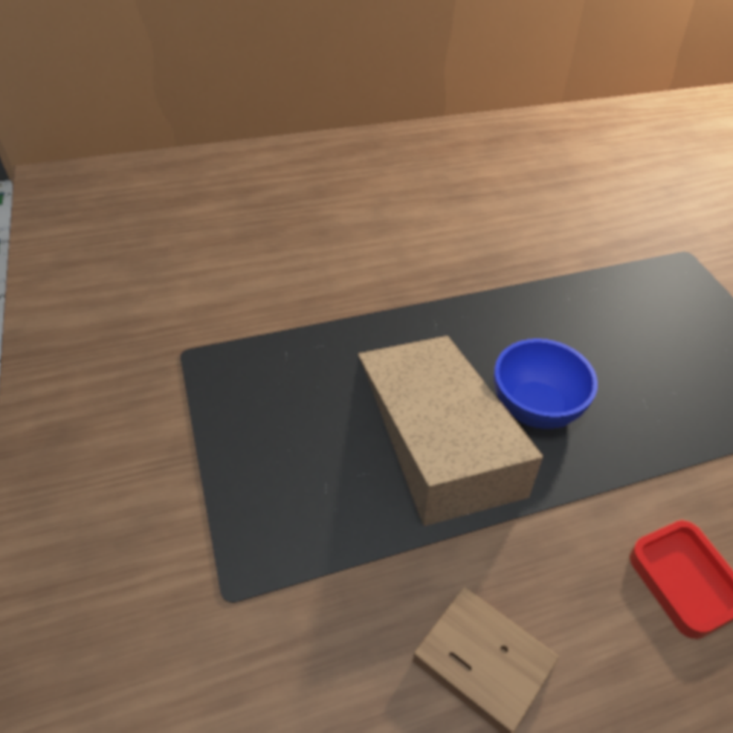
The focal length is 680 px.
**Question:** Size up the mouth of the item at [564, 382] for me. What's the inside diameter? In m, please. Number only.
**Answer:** 0.085

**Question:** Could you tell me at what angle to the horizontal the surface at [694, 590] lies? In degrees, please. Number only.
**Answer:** 0

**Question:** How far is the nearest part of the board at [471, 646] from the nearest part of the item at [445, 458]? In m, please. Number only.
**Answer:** 0.062

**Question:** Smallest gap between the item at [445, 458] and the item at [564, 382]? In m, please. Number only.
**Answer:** 0.005

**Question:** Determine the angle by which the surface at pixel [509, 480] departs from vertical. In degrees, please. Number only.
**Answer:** 0

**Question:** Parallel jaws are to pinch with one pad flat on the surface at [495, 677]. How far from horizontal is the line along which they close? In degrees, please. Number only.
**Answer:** 90

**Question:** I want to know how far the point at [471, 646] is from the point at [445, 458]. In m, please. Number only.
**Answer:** 0.135

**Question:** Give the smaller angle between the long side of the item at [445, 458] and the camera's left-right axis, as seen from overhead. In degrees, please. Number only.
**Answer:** 74

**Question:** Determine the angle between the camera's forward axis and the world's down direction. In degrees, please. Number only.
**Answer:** 42

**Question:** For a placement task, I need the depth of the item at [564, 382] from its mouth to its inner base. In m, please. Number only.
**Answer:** 0.037

